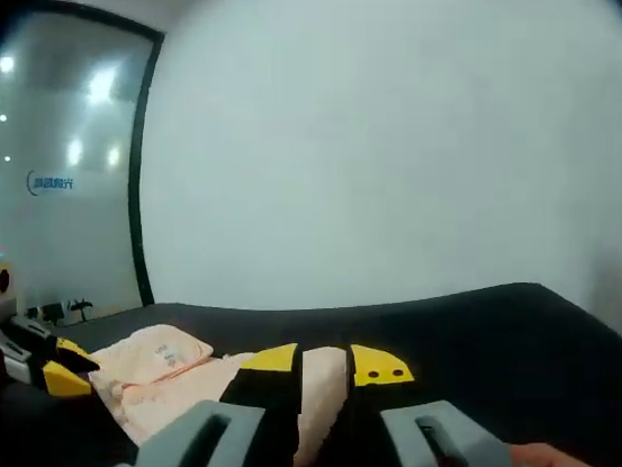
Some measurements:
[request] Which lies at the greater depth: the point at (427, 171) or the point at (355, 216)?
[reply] The point at (355, 216)
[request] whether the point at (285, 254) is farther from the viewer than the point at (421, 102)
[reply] Yes
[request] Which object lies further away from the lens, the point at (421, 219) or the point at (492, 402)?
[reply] The point at (421, 219)
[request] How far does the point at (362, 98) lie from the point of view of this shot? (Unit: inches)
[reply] About 16.5 inches
